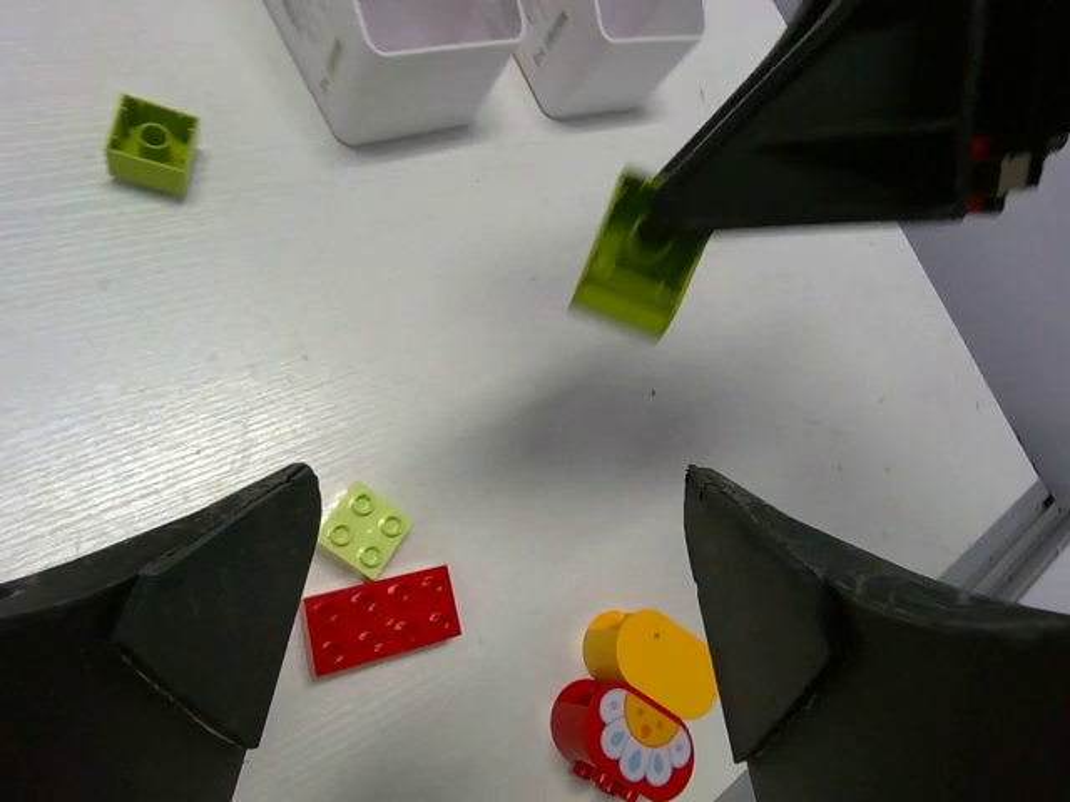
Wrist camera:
### Starting a slow upward pan at the bottom of the picture, which would a viewer see before the other: the small lime brick seen at (365, 527) or the green lego seen at (151, 149)?
The small lime brick.

### Scanning the image from left to right, is the small lime brick seen at (365, 527) passed before the green lego seen at (151, 149)?
No.

### If a robot that mixes up left and right were told to grab the one on the right in this view, which of the small lime brick seen at (365, 527) or the green lego seen at (151, 149) would it grab?
The green lego.

